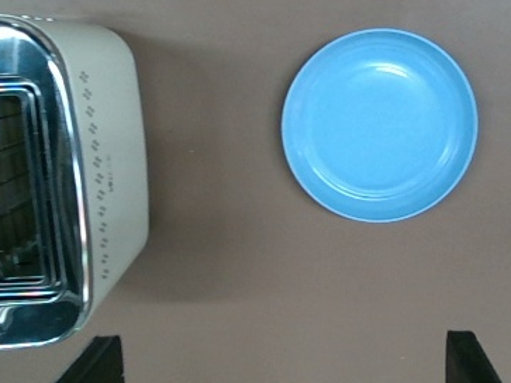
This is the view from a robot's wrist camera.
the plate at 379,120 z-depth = 56.5 cm.
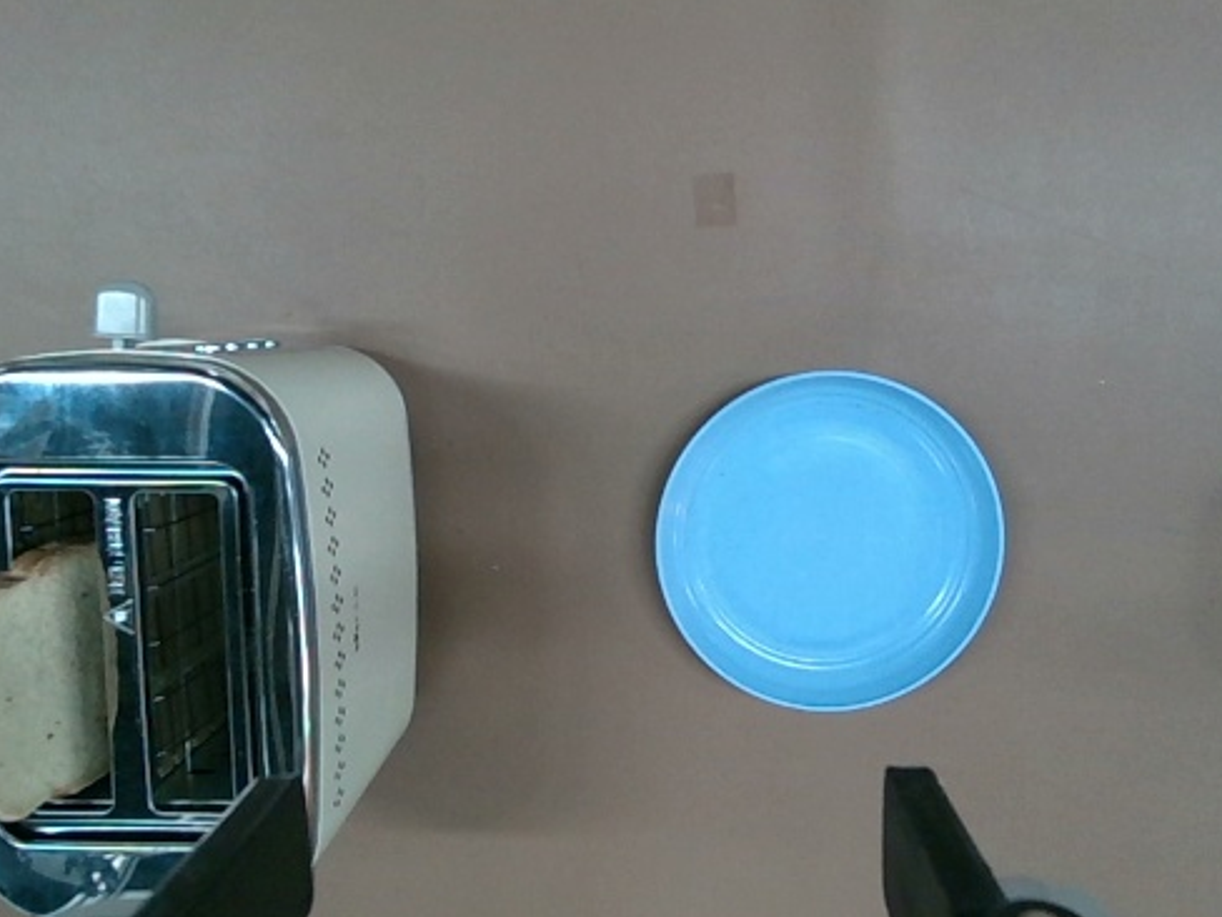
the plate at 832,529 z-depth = 56.6 cm.
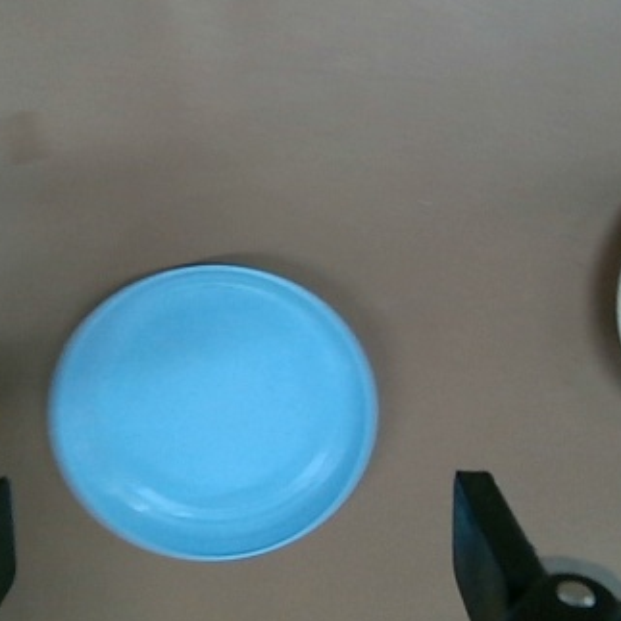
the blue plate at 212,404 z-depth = 47.6 cm.
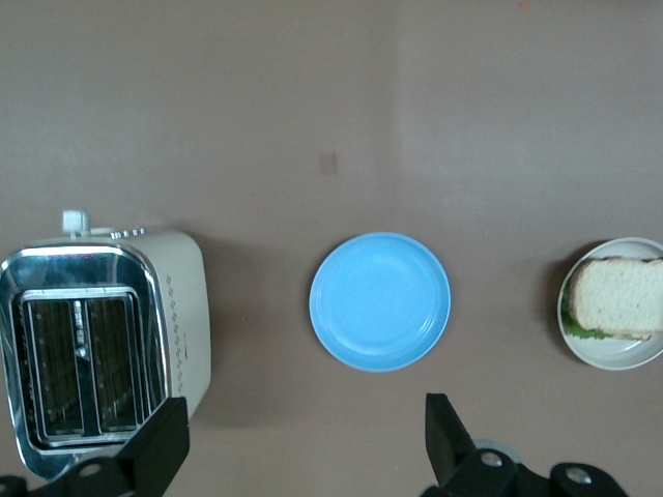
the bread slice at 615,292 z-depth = 54.2 cm.
